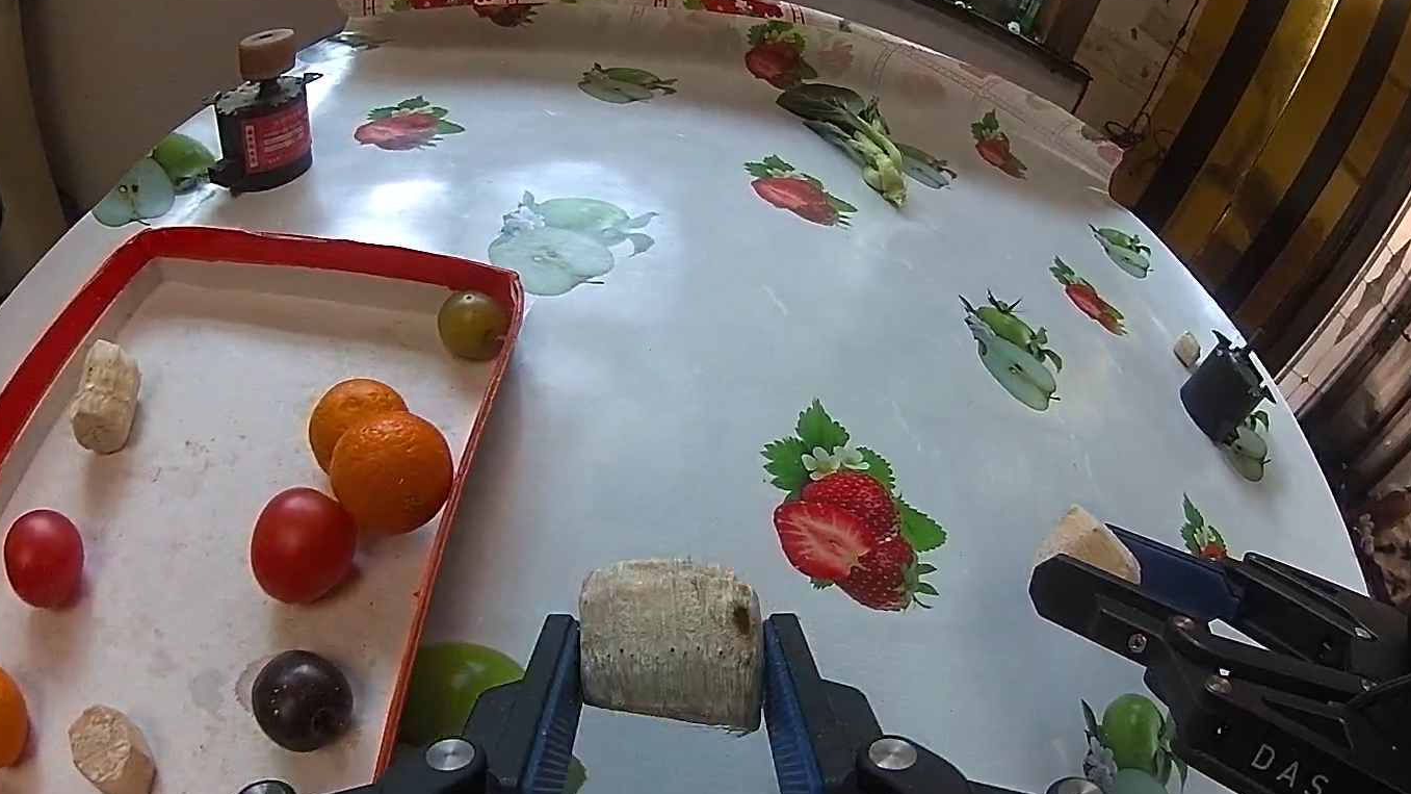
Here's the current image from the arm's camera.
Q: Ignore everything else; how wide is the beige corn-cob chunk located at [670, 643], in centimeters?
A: about 3.3 cm
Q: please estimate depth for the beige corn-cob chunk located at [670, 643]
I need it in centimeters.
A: about 10.3 cm
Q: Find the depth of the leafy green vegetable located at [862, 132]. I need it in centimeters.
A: about 45.9 cm
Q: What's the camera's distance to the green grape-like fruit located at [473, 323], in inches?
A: about 9.1 in
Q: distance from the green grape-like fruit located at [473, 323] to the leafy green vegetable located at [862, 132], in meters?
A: about 0.393 m
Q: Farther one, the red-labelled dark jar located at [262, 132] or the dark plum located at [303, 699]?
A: the red-labelled dark jar
